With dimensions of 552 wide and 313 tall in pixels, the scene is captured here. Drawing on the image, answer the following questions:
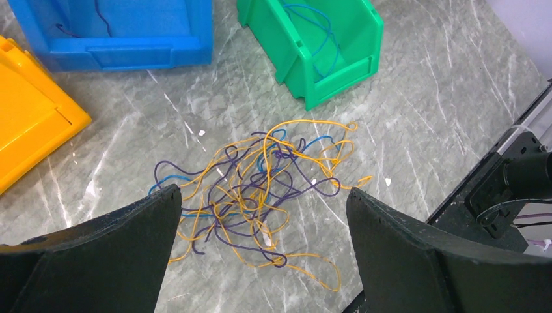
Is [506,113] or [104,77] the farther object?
[506,113]

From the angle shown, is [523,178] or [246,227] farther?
[523,178]

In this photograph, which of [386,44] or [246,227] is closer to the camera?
[246,227]

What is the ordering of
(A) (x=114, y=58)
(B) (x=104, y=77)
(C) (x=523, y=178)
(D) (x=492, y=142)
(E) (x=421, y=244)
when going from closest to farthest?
(E) (x=421, y=244), (A) (x=114, y=58), (B) (x=104, y=77), (C) (x=523, y=178), (D) (x=492, y=142)

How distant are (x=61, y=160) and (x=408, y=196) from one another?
402mm

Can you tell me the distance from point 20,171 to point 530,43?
82.1 cm

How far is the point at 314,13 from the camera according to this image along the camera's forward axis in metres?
0.395

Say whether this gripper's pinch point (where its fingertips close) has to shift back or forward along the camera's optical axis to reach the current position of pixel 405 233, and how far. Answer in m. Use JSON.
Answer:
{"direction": "back", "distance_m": 0.064}

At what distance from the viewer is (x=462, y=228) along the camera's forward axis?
0.384 m

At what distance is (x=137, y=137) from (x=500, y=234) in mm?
490

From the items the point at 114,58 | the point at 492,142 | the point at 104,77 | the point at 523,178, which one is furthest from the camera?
the point at 492,142

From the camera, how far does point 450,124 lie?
42.5cm

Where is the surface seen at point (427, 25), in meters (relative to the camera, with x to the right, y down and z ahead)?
(0.255, -0.221, 0.464)

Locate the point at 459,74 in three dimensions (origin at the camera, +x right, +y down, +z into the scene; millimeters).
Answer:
(304, -137, 458)

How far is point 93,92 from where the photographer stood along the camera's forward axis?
293 mm

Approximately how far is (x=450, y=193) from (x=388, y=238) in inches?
14.46

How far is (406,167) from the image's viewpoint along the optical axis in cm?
38.3

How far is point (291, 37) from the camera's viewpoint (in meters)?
0.284

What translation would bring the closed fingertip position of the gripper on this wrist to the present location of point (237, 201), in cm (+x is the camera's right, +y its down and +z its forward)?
(-3.5, 3.0, 15.7)

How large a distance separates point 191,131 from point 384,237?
0.848 feet

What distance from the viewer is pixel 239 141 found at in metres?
0.326

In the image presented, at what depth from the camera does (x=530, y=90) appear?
1.643 ft

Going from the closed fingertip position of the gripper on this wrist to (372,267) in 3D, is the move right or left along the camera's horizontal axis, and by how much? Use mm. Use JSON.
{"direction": "right", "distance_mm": 44}

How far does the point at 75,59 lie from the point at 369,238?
0.289 metres

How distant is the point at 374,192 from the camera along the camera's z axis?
0.360 meters

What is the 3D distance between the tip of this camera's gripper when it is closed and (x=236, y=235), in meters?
0.168

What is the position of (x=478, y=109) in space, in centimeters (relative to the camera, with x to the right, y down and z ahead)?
(33.0, -7.8, 45.1)
